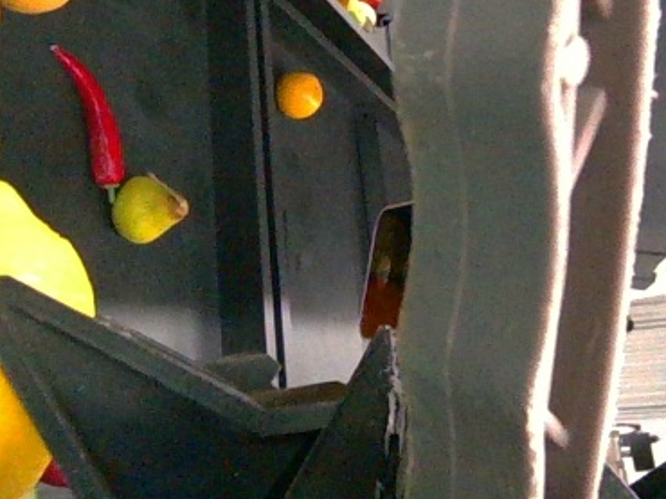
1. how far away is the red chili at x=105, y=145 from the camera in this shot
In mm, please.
Its depth is about 734 millimetres.
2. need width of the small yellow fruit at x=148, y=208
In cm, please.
Somewhere near 6.7 centimetres.
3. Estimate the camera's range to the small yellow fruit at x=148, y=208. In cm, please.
Depth: 74.2 centimetres.
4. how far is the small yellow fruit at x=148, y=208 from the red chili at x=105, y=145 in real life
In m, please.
My estimate is 0.078 metres.
